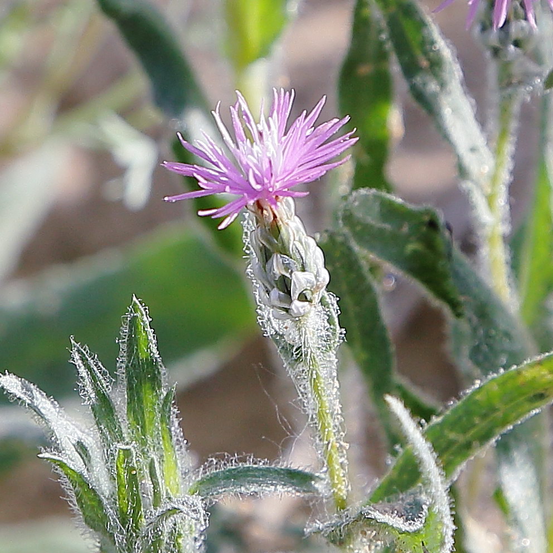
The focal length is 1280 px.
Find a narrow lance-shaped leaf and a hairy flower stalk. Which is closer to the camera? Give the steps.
Narrow lance-shaped leaf: pixel (362, 320), depth ≈ 15.0 cm
Hairy flower stalk: pixel (284, 246), depth ≈ 11.4 cm
Comparison: 11.4 < 15.0
Answer: hairy flower stalk
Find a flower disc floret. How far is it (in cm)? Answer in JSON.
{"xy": [262, 155], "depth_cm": 11.2}
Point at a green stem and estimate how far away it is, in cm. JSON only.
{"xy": [501, 197], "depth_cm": 15.5}
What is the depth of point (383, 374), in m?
0.155
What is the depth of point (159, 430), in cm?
11.9
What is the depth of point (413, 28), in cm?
14.9
